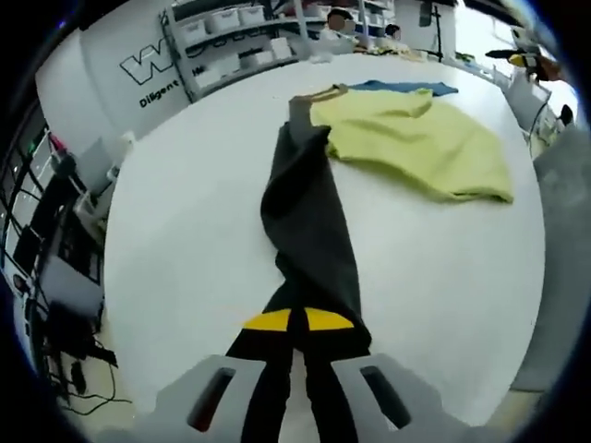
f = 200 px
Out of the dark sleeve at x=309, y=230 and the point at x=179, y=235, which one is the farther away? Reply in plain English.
Between the dark sleeve at x=309, y=230 and the point at x=179, y=235, the object deeper in the scene is the point at x=179, y=235.
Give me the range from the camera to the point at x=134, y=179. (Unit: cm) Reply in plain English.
Measured from the camera, the point at x=134, y=179 is 35.3 cm away.
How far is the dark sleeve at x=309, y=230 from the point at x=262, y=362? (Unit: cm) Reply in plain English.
As the crow flies, the dark sleeve at x=309, y=230 to the point at x=262, y=362 is 10.6 cm.
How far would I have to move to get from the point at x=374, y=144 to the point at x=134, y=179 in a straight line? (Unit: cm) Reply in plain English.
The distance separating the point at x=374, y=144 and the point at x=134, y=179 is roughly 52.2 cm.
